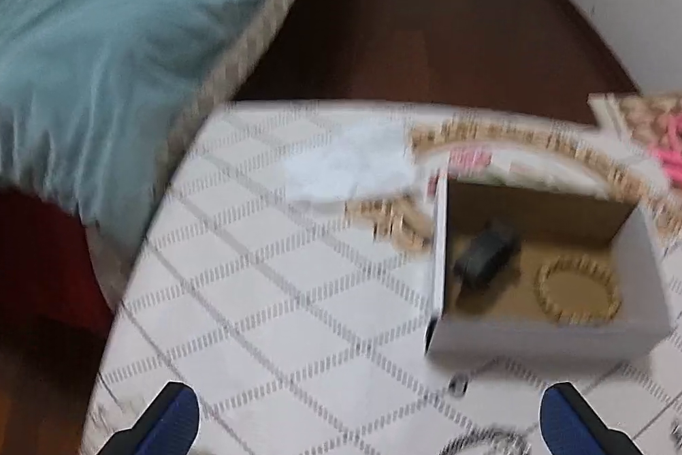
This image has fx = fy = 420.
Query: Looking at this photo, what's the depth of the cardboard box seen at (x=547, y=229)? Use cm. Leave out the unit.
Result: 33.6
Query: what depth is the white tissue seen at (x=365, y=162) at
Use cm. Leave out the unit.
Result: 39.7
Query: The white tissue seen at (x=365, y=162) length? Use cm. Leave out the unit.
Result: 12.5
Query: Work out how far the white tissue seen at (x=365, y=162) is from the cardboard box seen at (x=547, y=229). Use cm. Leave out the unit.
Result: 18.2
